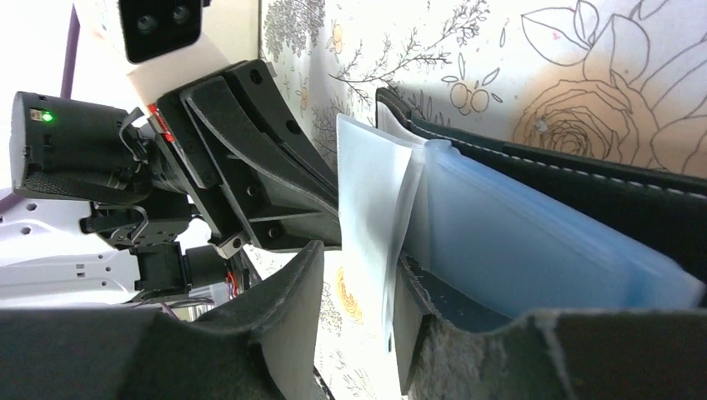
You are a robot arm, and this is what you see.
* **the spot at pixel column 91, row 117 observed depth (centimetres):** 21.7
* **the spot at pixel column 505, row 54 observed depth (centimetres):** 12.0
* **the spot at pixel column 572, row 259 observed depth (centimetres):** 9.1
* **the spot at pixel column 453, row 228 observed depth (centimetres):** 12.1
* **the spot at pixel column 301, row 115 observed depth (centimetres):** 27.2
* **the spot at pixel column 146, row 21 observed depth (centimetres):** 16.1
